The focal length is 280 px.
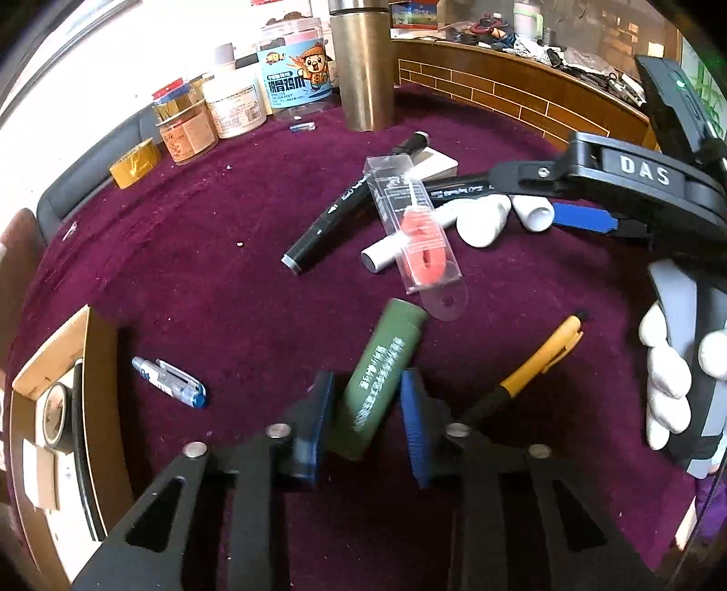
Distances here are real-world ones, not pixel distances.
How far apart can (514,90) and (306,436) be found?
3.243ft

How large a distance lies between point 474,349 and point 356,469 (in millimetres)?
82

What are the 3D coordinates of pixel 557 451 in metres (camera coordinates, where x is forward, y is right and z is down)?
(0.098, 0.093, 0.070)

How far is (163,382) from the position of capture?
0.124 metres

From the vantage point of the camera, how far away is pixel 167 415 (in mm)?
122

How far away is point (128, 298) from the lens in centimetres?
17.5

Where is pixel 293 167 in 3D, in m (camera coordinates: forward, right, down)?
(0.249, -0.072, -0.140)

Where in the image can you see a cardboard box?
(59,350)

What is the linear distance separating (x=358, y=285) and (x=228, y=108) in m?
0.363

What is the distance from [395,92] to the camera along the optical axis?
12.13 inches

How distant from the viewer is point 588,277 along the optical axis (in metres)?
0.151

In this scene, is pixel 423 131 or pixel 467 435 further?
pixel 423 131

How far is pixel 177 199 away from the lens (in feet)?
0.827

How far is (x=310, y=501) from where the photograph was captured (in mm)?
99

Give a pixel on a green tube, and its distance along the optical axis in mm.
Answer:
[379,382], 119 mm

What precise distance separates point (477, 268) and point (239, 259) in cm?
16.1

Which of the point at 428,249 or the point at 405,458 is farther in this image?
the point at 428,249

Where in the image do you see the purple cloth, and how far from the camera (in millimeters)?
(181, 254), 195 millimeters

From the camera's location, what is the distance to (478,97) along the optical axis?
0.700 metres

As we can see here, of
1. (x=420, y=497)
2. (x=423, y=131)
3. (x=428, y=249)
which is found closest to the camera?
(x=420, y=497)

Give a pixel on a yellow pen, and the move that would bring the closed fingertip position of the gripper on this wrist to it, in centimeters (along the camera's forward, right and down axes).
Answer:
(540, 358), offset (-1.2, 8.8, -0.9)
